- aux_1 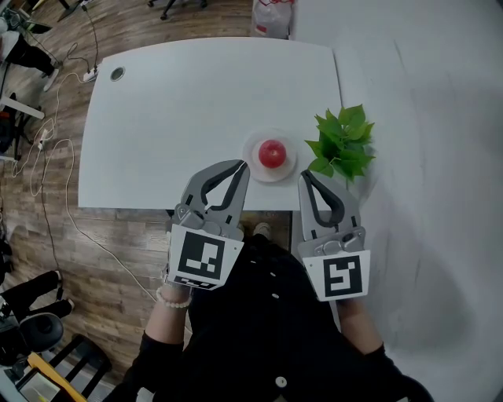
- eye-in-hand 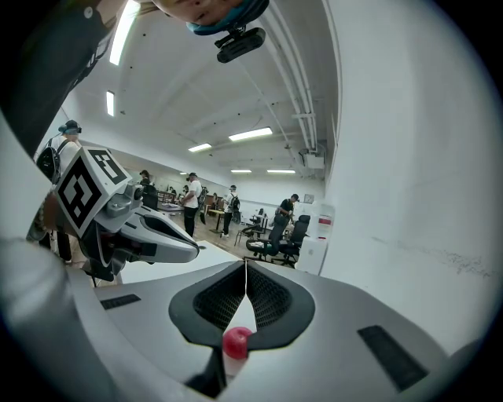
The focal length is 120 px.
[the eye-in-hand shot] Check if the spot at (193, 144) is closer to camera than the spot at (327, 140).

no

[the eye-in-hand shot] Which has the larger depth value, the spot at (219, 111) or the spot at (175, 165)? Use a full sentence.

Between the spot at (219, 111) and the spot at (175, 165), the greater distance from the camera belongs to the spot at (175, 165).

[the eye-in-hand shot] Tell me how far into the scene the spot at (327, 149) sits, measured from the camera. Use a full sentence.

The spot at (327, 149) appears at a camera distance of 3.07 m.

